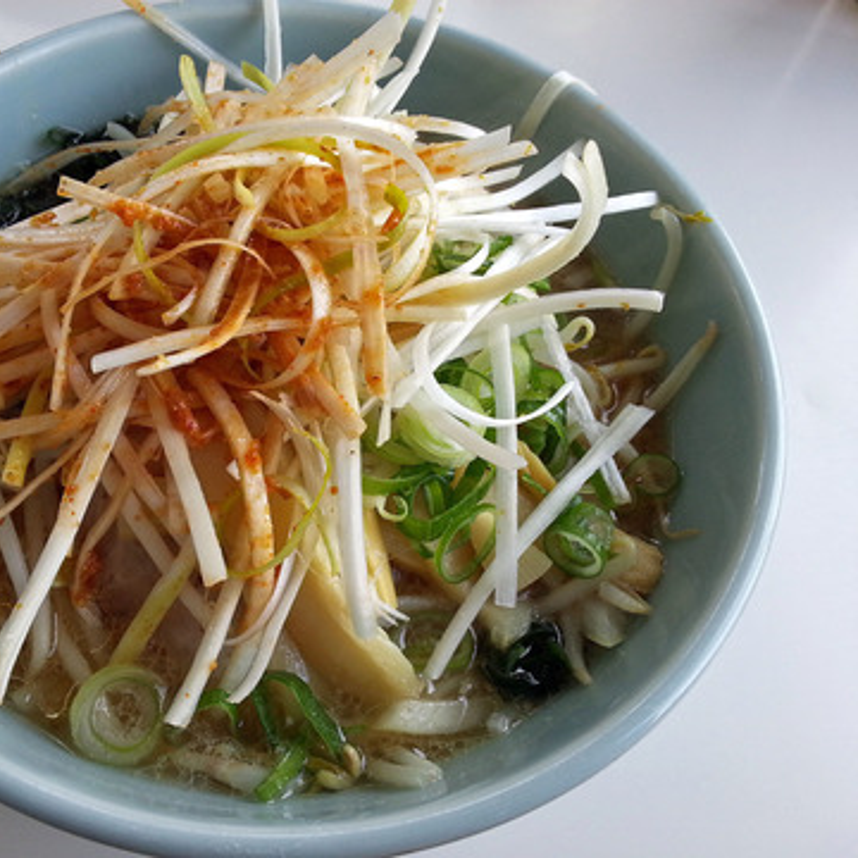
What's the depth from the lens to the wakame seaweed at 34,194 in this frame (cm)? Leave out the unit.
37.1
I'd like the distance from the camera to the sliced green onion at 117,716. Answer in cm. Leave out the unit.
30.5
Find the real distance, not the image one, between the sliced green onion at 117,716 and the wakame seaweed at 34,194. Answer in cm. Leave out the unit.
12.9
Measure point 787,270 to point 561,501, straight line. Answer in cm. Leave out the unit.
12.9
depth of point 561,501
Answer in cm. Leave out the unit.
31.8
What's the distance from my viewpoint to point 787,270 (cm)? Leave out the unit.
40.9
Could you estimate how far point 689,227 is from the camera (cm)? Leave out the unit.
33.9
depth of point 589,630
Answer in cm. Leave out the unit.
31.7
